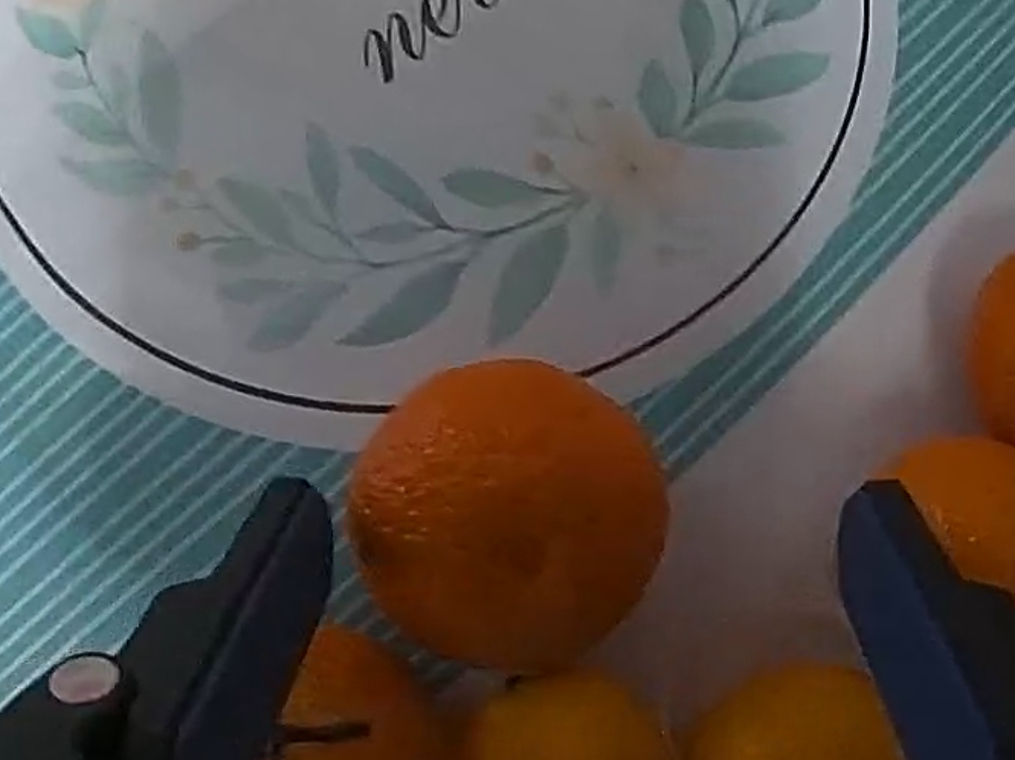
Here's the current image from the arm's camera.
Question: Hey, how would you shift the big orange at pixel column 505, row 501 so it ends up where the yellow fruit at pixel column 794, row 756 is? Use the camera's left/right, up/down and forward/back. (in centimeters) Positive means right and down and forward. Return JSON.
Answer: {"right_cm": 4, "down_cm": 4, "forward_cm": 1}

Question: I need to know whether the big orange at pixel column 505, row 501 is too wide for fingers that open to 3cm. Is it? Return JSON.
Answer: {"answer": true}

